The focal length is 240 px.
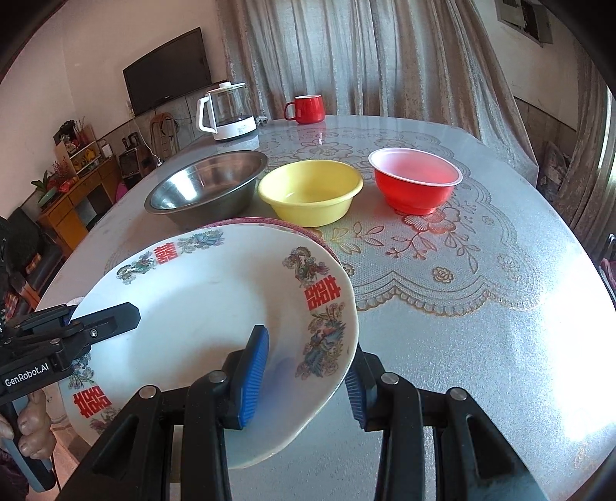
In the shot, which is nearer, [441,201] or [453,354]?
[453,354]

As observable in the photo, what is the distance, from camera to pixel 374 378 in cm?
8.0

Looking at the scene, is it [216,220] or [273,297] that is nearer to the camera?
[273,297]

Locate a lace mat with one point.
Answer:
(443, 251)

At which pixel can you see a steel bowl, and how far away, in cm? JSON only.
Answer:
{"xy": [204, 189], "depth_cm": 32.8}

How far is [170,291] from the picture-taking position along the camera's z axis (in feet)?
0.578

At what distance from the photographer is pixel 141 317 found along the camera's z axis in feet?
0.511

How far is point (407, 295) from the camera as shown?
0.181 m

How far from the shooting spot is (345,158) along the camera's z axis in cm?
38.8

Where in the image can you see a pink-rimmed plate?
(270, 222)

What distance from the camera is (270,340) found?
0.145 metres

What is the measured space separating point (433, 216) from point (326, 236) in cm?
13.6

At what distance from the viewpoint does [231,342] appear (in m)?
0.149

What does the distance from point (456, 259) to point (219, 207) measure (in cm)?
25.3

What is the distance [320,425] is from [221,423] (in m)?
0.083

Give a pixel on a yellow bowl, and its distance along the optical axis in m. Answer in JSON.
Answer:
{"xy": [312, 193], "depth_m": 0.293}

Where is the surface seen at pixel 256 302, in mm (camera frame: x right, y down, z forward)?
(-33, 24, 166)

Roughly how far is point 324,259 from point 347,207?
0.391 feet

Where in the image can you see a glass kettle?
(231,112)

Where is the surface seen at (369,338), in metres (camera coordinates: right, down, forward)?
(0.048, 0.049, 0.160)

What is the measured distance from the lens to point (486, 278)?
0.585 feet

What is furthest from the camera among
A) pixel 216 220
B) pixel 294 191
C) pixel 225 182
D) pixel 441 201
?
pixel 225 182

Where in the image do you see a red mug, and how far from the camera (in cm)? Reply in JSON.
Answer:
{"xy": [308, 108], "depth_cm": 57.1}
